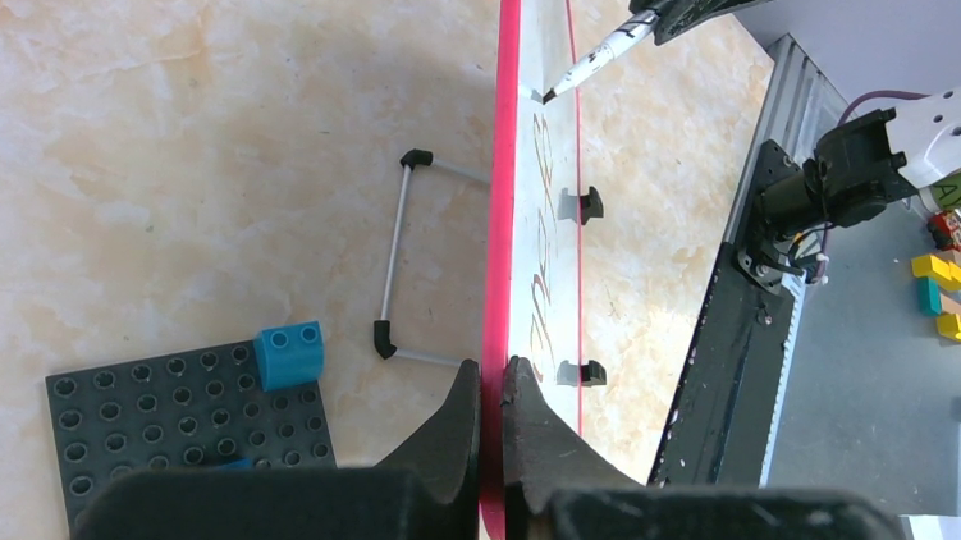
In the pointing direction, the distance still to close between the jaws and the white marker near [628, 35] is 6 inches.
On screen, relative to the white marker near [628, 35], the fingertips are lower.
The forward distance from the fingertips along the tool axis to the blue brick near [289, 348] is 4 inches.
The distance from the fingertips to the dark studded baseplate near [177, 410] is 9 inches.
